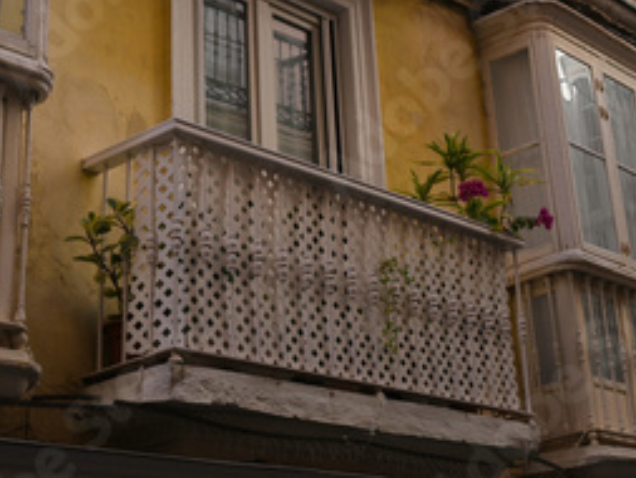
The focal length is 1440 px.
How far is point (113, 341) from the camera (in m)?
6.160
